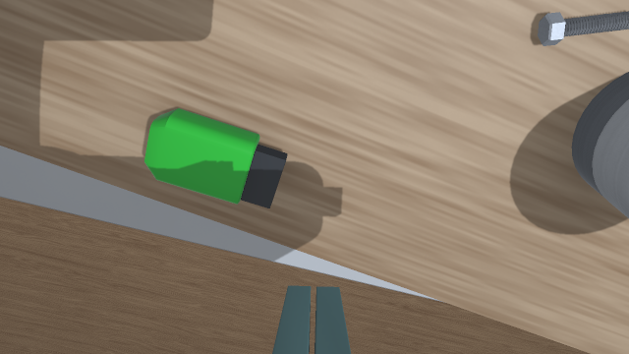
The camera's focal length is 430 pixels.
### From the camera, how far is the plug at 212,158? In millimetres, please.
approx. 159 millimetres

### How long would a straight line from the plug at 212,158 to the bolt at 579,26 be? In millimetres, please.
approx. 135 millimetres

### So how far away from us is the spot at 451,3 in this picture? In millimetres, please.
approx. 148 millimetres

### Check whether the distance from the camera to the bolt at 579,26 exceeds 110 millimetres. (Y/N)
Y

